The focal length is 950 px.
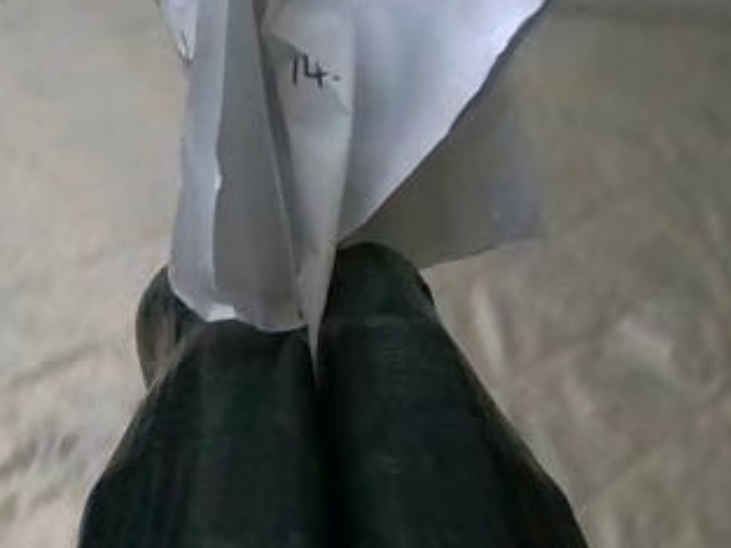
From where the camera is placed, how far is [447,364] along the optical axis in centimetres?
7.4

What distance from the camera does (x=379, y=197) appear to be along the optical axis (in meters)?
0.092

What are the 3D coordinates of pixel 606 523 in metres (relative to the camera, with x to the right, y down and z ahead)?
(0.136, 0.145, 0.584)

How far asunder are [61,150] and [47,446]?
0.369m

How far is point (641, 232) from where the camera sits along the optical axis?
0.852 m

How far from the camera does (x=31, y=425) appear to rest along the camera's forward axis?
576 millimetres

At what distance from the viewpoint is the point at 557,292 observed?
30.09 inches

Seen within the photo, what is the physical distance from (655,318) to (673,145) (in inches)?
11.40

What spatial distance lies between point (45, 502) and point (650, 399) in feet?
1.326

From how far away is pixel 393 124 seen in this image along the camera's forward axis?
9.5 cm

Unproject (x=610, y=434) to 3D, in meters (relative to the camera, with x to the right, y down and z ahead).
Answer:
(0.154, 0.103, 0.647)

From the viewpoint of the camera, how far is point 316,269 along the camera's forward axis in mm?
80

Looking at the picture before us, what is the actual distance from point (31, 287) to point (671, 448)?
45.4cm

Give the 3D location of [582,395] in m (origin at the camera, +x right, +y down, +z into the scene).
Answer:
(0.142, 0.081, 0.672)

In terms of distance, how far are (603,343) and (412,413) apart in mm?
675

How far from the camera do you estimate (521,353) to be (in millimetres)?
699

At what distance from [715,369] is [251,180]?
0.689 meters

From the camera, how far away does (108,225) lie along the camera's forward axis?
761 mm
